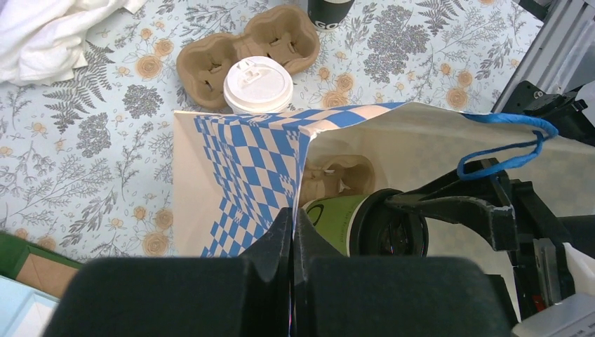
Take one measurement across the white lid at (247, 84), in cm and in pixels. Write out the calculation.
True size ~ 8.8 cm
Endpoints: (224, 84), (292, 84)
Apparent size = 292 - 224 = 68 px
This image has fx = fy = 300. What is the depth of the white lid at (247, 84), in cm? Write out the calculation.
Distance from the camera = focal length * true size / apparent size = 300 * 8.8 / 68 = 38.8 cm
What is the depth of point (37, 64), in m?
0.435
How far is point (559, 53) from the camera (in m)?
0.561
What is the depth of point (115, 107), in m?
0.483
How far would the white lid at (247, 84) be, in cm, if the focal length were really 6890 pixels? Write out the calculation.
Distance from the camera = focal length * true size / apparent size = 6890 * 8.8 / 68 = 891.6 cm
